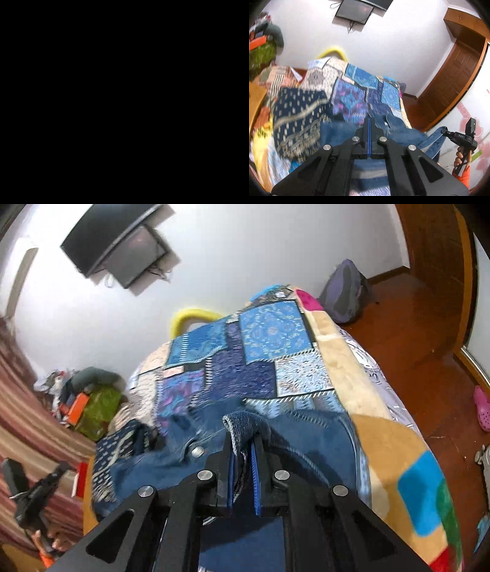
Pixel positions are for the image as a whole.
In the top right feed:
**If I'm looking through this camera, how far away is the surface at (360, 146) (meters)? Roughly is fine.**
0.08 meters, roughly.

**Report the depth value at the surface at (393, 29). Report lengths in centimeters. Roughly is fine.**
It's 103 centimeters away.

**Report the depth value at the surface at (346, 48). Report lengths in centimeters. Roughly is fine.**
I'd say 110 centimeters.

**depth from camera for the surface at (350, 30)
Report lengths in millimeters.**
About 930 millimeters.

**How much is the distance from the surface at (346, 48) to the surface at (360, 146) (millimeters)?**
Roughly 1280 millimeters in a straight line.

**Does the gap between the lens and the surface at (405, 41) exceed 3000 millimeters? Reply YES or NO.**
NO

